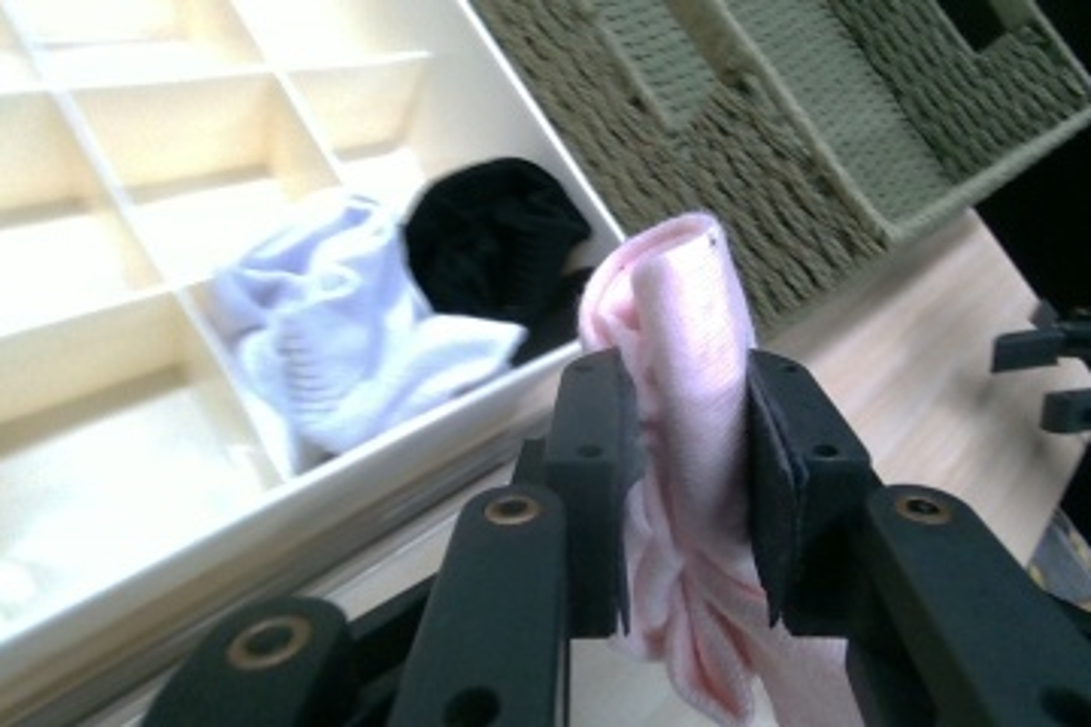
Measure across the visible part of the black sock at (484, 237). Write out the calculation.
True span ≈ 5.0 cm
Endpoints: (420, 201), (560, 280)
Apparent span = √((560 - 420)² + (280 - 201)²) = 161 px
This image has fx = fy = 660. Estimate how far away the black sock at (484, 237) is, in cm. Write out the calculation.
Distance = focal length · true span / apparent span = 660 · 5.0 / 161 = 20.5 cm
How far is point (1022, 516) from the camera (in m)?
0.408
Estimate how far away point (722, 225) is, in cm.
26.4
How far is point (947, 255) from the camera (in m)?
0.493
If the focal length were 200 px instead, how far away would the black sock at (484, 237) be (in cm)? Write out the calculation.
Distance = focal length · true span / apparent span = 200 · 5.0 / 161 = 6.2 cm
